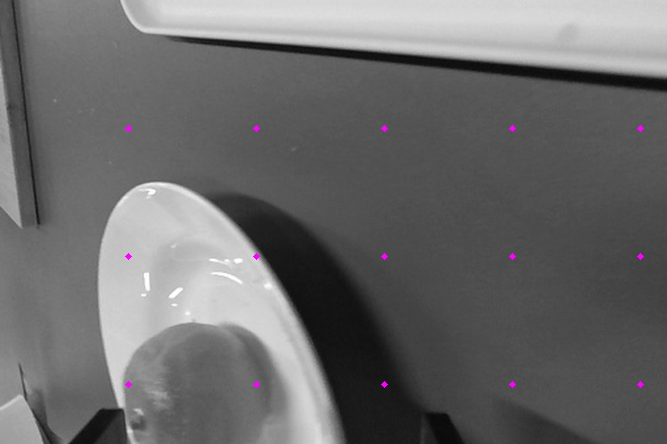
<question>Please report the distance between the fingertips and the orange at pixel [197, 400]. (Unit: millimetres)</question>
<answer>66 mm.</answer>
